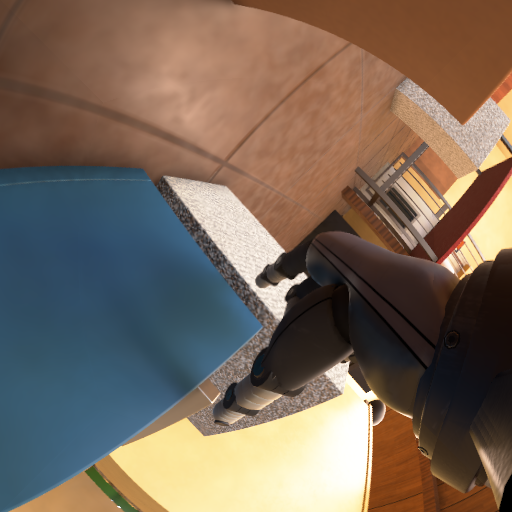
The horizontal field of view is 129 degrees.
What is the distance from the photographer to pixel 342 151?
789mm

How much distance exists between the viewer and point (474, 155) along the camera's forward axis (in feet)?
1.564

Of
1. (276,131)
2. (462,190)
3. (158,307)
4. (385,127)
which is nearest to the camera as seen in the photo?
(158,307)

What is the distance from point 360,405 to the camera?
173.4 centimetres

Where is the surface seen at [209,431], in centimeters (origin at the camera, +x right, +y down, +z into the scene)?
(-9.8, 37.2, 37.3)

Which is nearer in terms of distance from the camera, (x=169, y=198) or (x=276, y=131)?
(x=169, y=198)

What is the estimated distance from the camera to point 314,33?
22.3cm

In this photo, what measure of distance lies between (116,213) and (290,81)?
0.342 meters

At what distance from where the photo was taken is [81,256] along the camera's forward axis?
13.8cm

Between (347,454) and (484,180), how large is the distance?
7.739ft

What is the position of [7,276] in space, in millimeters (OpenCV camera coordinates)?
(-163, 13, 83)

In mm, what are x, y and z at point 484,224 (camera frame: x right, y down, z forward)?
(3437, -474, 2144)

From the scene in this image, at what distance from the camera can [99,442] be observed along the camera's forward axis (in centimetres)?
7.0

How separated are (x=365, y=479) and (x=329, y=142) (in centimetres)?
213.9

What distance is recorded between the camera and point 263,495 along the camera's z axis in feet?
1.967

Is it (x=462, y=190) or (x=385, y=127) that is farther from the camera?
(x=462, y=190)

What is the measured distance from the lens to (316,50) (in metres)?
0.260

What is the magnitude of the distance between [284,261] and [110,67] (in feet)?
0.790

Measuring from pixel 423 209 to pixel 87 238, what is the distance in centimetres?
263.7

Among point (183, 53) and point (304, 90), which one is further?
point (304, 90)

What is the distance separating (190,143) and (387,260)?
320 millimetres

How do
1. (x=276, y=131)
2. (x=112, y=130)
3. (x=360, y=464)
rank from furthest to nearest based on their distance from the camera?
(x=360, y=464) > (x=276, y=131) > (x=112, y=130)

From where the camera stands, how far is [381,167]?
2.009 m
